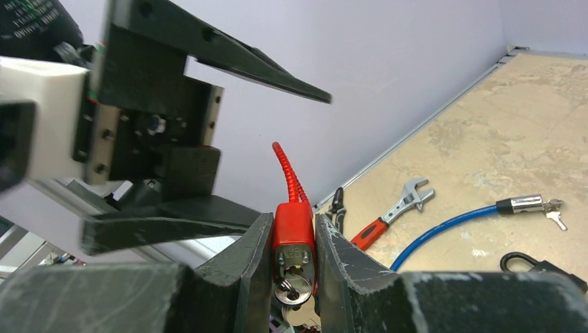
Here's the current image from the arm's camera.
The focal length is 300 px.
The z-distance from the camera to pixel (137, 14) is 14.2cm.
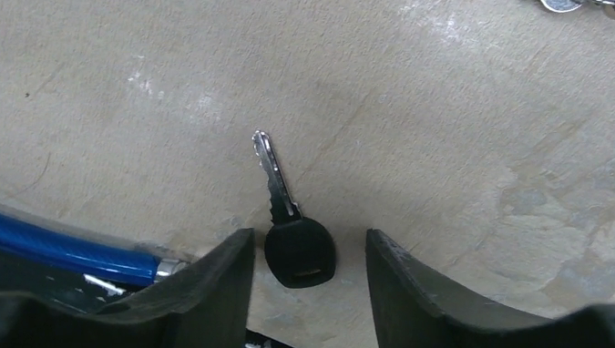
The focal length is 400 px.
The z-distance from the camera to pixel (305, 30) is 12.8cm.
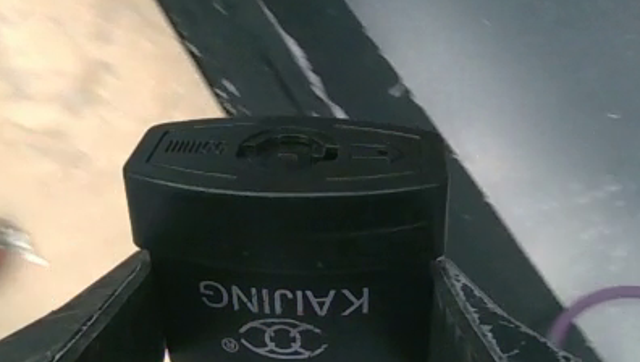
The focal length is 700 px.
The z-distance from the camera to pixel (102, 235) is 46.6cm.
